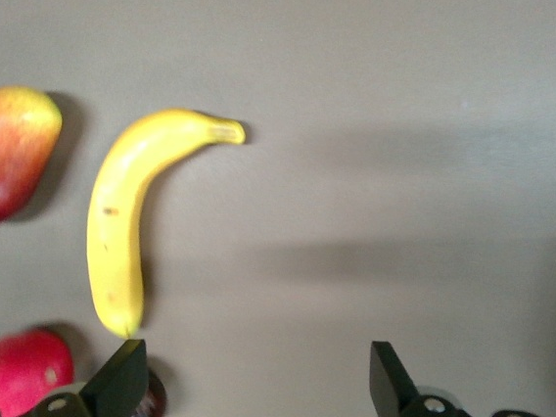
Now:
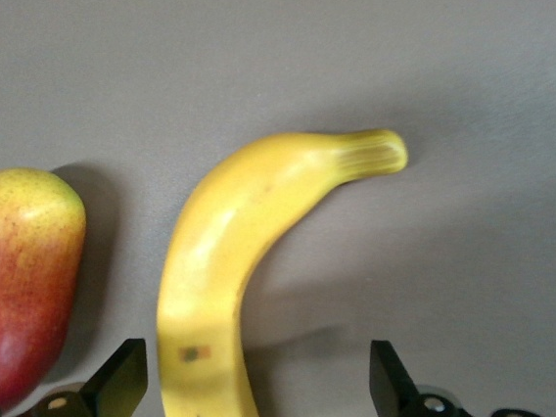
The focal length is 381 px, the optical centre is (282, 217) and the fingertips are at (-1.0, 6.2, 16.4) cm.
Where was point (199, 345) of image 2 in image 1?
[113, 208]
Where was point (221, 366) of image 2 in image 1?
[123, 221]
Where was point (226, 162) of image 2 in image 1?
[147, 117]
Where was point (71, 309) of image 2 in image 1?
[40, 179]
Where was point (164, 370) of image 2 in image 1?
[91, 218]
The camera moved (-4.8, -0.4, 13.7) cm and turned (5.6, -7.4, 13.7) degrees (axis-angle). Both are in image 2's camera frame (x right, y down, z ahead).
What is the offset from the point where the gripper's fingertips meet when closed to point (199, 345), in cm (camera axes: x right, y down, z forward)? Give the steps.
Same point in image 1: (113, 208)
Lens distortion: small
With the camera's turn undone = (113, 208) rotated by (-5.6, 7.4, -13.7) degrees = (174, 278)
Parallax in y = 278 - 345 = -67 px
Pixels from centre = 278 - 217 = 61 px
Depth = (focal length * move down - pixels from centre * move ahead) / parallax = (381 * (-0.4) - 61 * 13.7) / (-67) = (-152.4 - 835.7) / (-67) = -988.1 / (-67) = 14.7 cm
Right of the camera = (x - centre x) * depth / focal length = (199 - 282) * 14.7 / 381 = -3.2 cm
Down from the camera = (y - centre y) * depth / focal length = (345 - 217) * 14.7 / 381 = 4.9 cm
Offset = (right, down, depth) - fingertips = (-3.2, 4.9, 14.7) - (-1.0, 6.2, 16.4) = (-2.2, -1.3, -1.7) cm
Between the fingers? maybe
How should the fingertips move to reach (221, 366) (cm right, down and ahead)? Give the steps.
Same point in image 1: (123, 221)
Lens distortion: small
With the camera's turn undone = (123, 221) rotated by (-5.6, 7.4, -13.7) degrees = (186, 288)
Parallax in y = 288 - 366 = -78 px
Pixels from centre = 288 - 217 = 71 px
Depth = (focal length * move down - pixels from centre * move ahead) / parallax = (381 * (-0.4) - 71 * 13.7) / (-78) = (-152.4 - 972.7) / (-78) = -1125.1 / (-78) = 14.4 cm
Right of the camera = (x - centre x) * depth / focal length = (221 - 282) * 14.4 / 381 = -2.3 cm
Down from the camera = (y - centre y) * depth / focal length = (366 - 217) * 14.4 / 381 = 5.6 cm
Offset = (right, down, depth) - fingertips = (-2.3, 5.6, 14.4) - (-1.0, 6.2, 16.4) = (-1.3, -0.6, -2.0) cm
Between the fingers? yes
